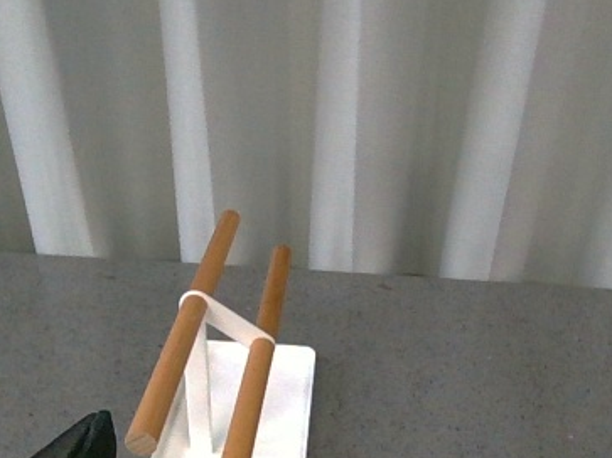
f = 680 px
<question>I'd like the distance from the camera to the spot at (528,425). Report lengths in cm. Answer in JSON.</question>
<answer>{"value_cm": 51.0}</answer>
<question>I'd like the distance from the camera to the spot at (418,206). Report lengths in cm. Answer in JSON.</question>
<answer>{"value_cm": 70.2}</answer>
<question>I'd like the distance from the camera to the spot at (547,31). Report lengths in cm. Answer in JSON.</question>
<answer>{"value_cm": 58.4}</answer>
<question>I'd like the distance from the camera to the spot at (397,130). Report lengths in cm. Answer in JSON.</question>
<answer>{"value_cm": 64.5}</answer>
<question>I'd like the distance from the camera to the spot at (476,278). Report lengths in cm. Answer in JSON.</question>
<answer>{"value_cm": 71.8}</answer>
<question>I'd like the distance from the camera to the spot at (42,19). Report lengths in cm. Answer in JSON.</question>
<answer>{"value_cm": 61.8}</answer>
